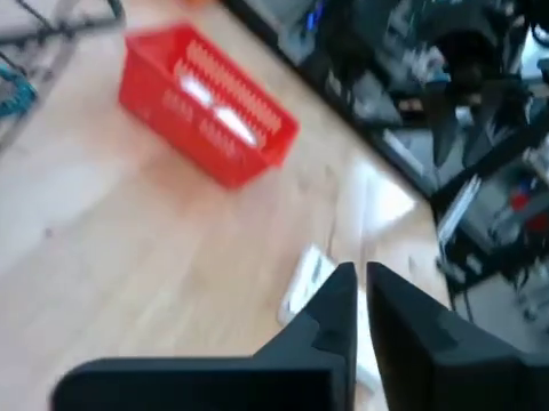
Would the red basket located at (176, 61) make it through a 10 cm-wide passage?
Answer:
No.
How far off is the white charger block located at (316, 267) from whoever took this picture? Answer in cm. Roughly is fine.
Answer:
34 cm.
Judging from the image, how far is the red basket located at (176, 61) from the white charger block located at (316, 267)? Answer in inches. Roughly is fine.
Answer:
10 in.
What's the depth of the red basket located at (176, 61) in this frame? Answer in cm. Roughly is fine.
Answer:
37 cm.
